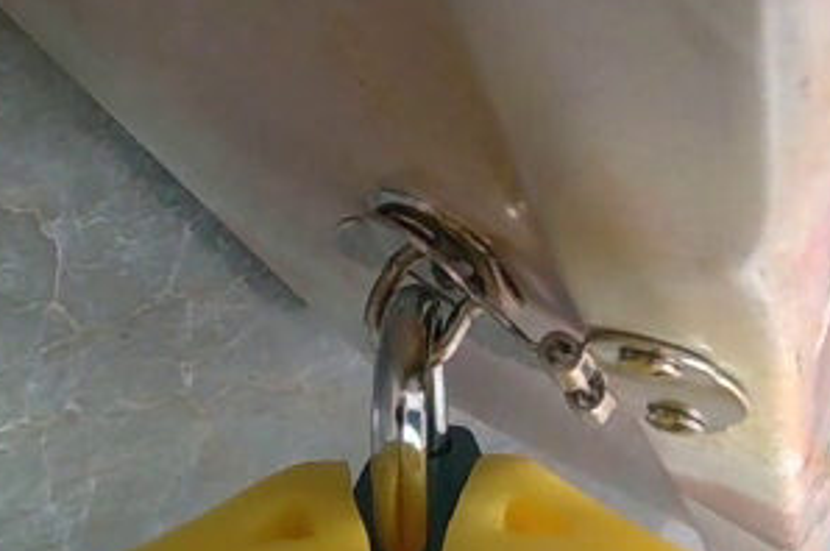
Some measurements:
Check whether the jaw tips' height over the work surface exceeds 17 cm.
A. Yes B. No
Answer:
B
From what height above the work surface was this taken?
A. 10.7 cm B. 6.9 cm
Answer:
A
